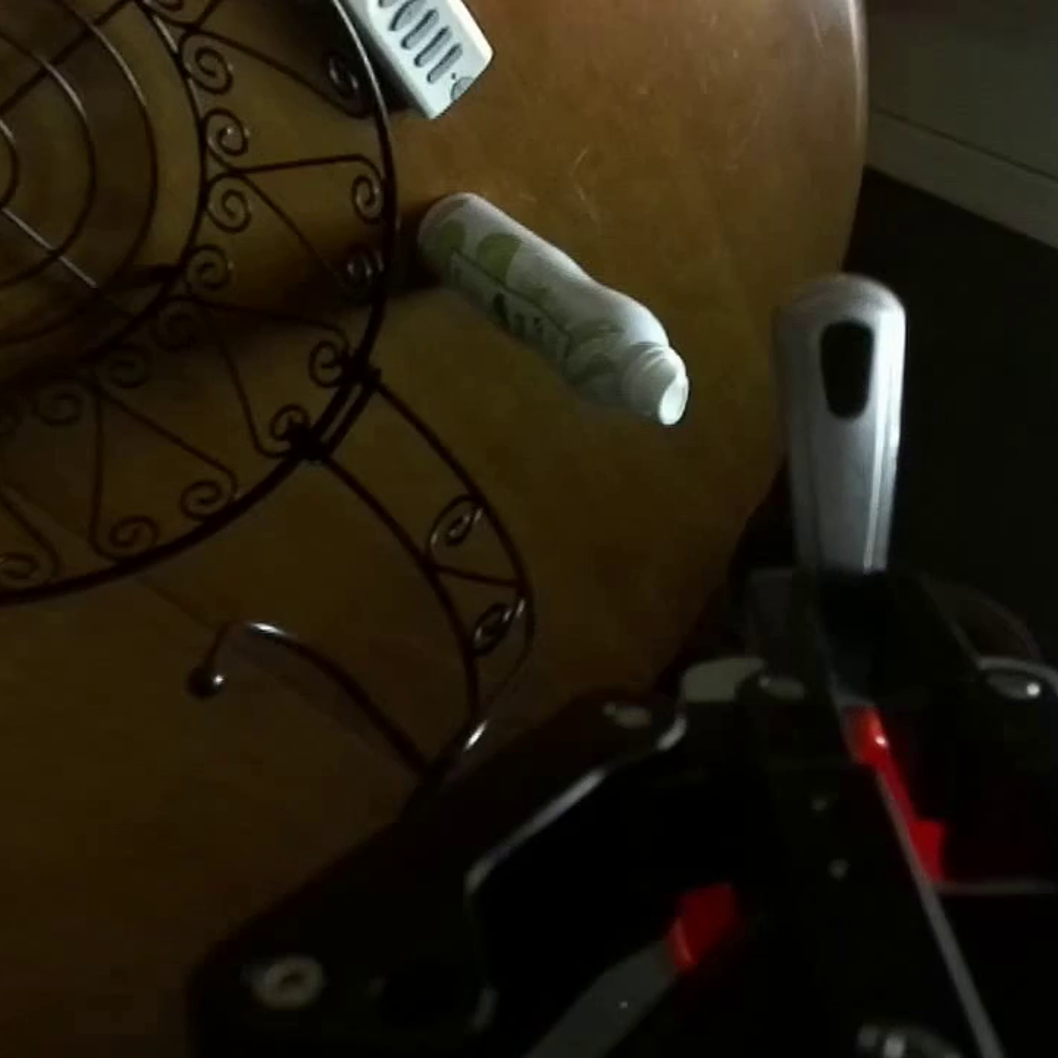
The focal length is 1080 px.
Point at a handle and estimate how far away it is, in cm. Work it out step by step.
Position in the image: (845, 523)
Edge pixels: (839, 276), (839, 570)
Apparent size = 570 - 276 = 294 px
Actual size ≈ 4.3 cm
Distance from the camera = focal length * actual size / apparent size = 1080 * 4.3 / 294 = 15.8 cm
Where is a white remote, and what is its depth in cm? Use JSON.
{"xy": [441, 63], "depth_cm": 52.9}
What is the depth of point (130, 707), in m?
0.662
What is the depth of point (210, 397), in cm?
53.0
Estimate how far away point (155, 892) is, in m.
0.764
